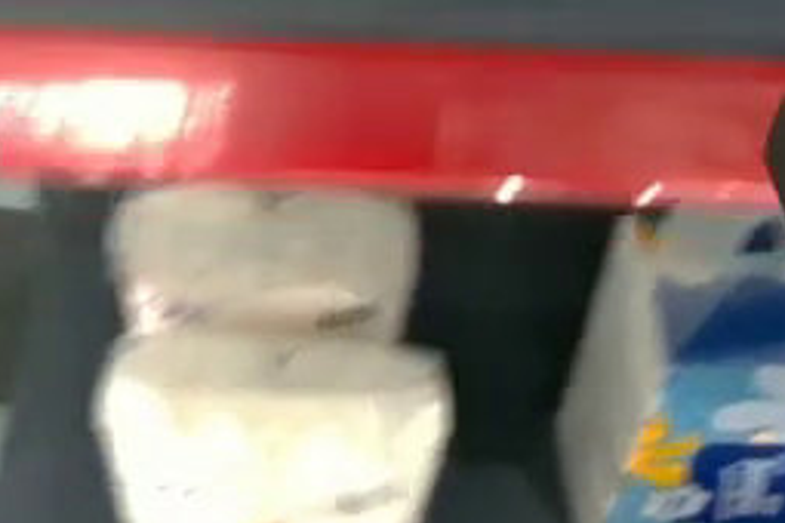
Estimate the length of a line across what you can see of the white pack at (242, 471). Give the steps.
Physical size ≈ 15.0 cm
Edges: (110, 460), (429, 487)
Size in the image = sqrt((429 - 110)^2 + (487 - 460)^2) = 320 px
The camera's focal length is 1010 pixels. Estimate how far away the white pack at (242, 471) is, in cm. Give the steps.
Depth = focal length * physical size / size in the image = 1010 * 15.0 / 320 = 47.3 cm
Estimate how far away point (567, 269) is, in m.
0.703
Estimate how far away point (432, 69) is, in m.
0.252
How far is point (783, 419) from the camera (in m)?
0.475
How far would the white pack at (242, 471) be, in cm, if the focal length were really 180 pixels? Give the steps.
Depth = focal length * physical size / size in the image = 180 * 15.0 / 320 = 8.4 cm
